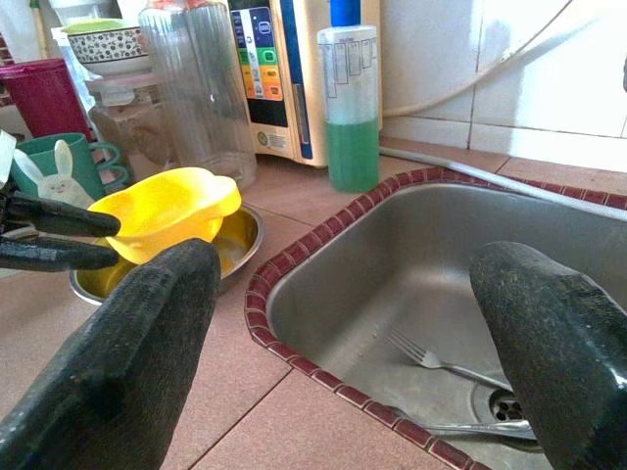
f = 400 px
Operator: Which is the more distant of the fork at (x=431, y=361) and point (x=403, y=36)?
Robot: point (x=403, y=36)
Operator: Which one is closer up, point (x=603, y=357) or point (x=515, y=200)?
Robot: point (x=603, y=357)
Operator: What's the camera's distance to point (x=400, y=425)? [cm]
Robot: 21.8 cm
Operator: What's the z-distance of point (x=304, y=99) from the camera? [cm]
Robot: 45.5 cm
Operator: How far would I have to move to get from point (x=37, y=70) to the fork at (x=431, y=361) in a straight line? [cm]
Robot: 72.4 cm
Operator: Any idea how far point (x=403, y=36) is from point (x=515, y=200)? [cm]
Robot: 27.2 cm
